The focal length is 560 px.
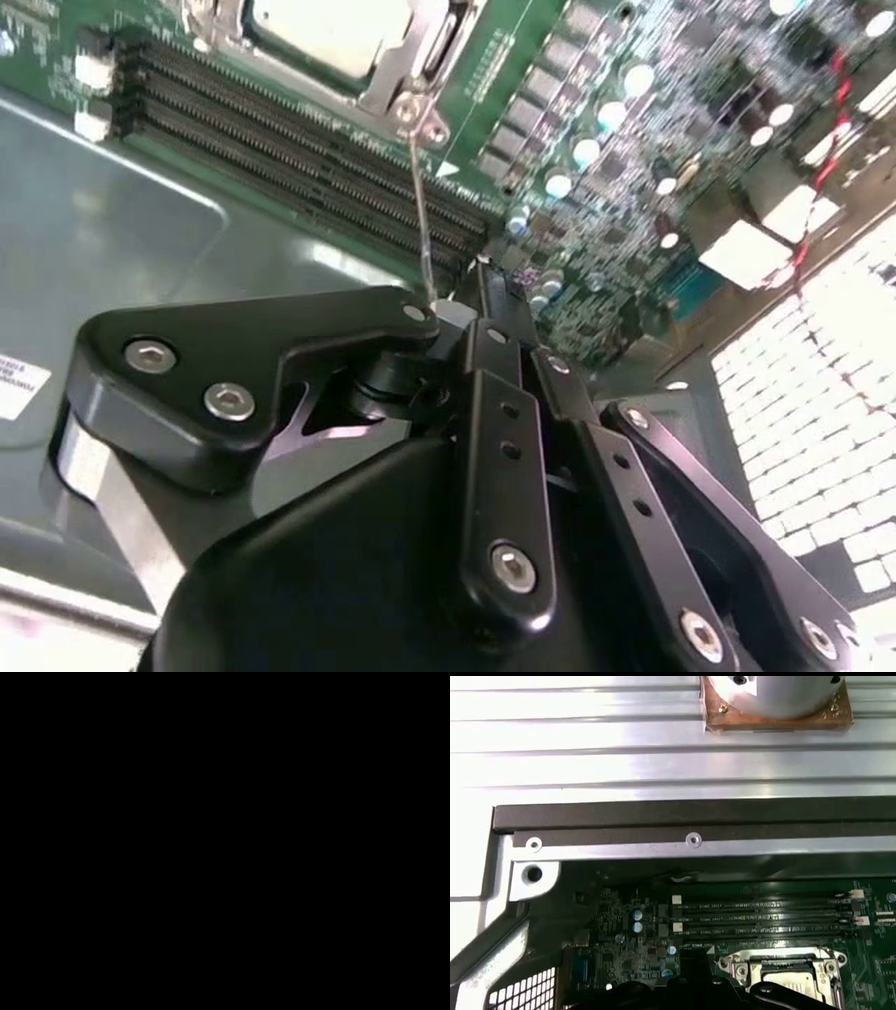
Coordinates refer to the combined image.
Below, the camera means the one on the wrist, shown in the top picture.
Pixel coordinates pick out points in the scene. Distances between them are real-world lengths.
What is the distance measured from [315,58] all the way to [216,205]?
7.3 cm

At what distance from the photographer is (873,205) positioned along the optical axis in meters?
0.15

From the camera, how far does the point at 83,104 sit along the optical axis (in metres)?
0.20

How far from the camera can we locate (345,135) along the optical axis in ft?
0.64

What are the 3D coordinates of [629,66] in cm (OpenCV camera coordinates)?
(5.4, -7.9, 16.4)

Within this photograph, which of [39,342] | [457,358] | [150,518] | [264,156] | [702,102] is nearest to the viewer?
[150,518]

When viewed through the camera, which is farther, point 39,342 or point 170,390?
point 39,342

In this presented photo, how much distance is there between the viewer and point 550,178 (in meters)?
0.19

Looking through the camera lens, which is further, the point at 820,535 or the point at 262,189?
the point at 262,189

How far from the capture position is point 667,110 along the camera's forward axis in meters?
0.17

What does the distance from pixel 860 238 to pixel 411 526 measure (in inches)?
6.16

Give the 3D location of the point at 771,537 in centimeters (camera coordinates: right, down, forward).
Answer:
(5.7, 3.6, 9.6)

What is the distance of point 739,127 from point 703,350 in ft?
0.24

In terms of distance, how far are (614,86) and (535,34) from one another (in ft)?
0.10

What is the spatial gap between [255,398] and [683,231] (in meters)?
0.17

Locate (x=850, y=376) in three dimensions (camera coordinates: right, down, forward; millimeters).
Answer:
(104, 11, 141)

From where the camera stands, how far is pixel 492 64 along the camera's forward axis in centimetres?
17.2

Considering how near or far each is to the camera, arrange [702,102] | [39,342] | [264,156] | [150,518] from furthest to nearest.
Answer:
1. [264,156]
2. [702,102]
3. [39,342]
4. [150,518]

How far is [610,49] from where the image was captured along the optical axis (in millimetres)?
165

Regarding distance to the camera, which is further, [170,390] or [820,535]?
[820,535]

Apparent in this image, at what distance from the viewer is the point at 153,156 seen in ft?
0.69

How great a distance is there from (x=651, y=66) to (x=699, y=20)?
0.02m

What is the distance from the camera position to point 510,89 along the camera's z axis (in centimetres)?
17.7
